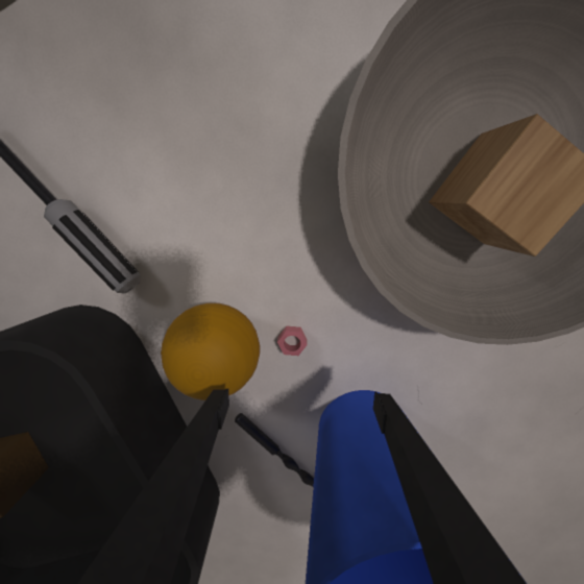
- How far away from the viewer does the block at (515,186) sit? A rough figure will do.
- 5 inches or so.
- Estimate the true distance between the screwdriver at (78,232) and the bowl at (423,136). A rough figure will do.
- They're about 7 inches apart.
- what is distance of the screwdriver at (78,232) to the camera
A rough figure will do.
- Close to 7 inches.
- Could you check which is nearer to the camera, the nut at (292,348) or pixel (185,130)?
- Pixel (185,130), it seems.
